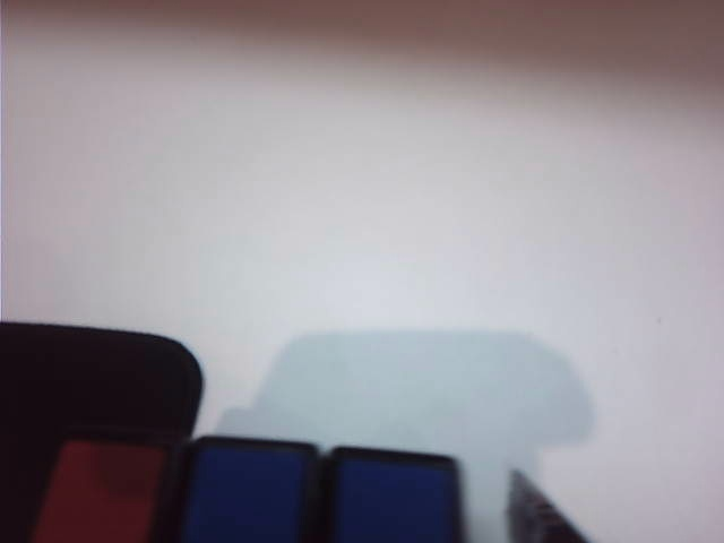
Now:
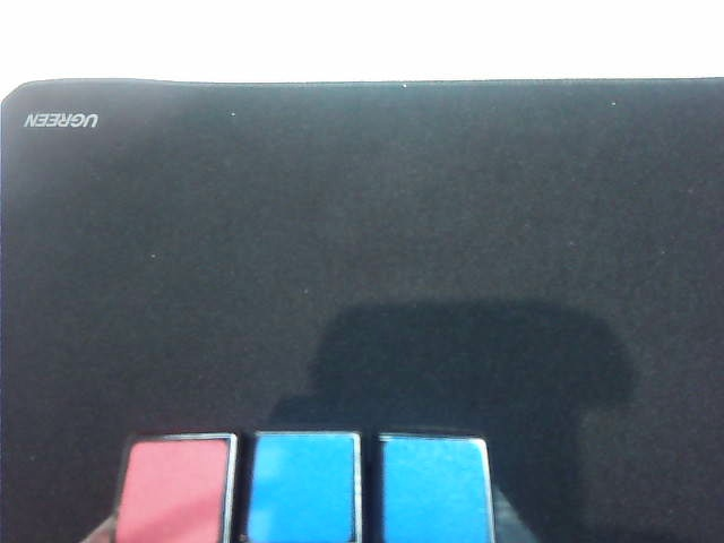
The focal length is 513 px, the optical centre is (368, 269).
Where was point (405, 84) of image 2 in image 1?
out of view
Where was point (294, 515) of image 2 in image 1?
moved
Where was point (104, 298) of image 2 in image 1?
out of view
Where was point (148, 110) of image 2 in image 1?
out of view
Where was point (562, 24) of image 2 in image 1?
out of view
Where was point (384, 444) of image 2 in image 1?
moved
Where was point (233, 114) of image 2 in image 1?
out of view
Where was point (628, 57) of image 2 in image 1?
out of view
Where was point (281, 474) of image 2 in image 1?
moved
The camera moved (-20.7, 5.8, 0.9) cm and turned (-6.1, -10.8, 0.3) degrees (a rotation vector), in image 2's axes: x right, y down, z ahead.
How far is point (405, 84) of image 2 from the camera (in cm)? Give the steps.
Same point in image 1: out of view, so can't triangulate
Depth ≈ 18.6 cm
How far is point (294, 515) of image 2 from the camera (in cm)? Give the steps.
Same point in image 1: it moved, so can't triangulate
Depth ≈ 7.6 cm
